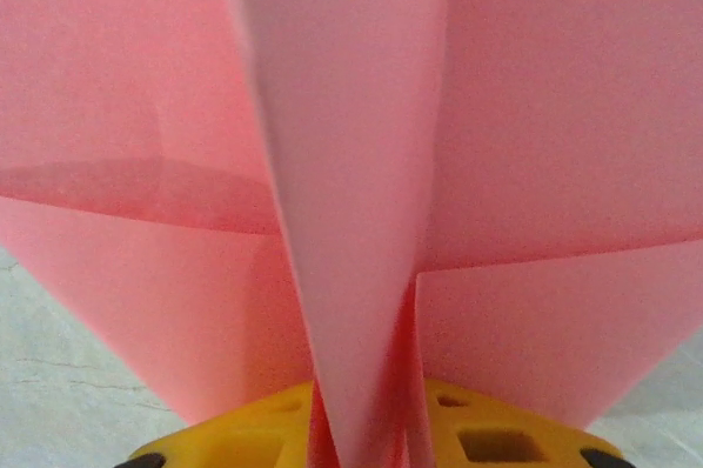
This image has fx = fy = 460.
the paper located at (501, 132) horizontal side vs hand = right
